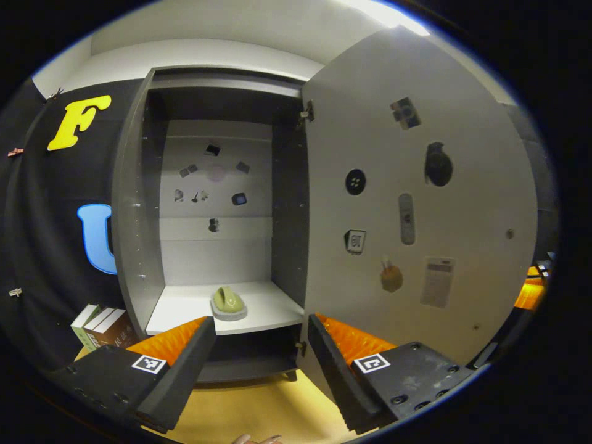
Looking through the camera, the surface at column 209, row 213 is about 57.6cm away.
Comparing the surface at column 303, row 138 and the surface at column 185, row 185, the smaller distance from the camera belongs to the surface at column 303, row 138.
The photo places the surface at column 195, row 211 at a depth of 55.6cm.
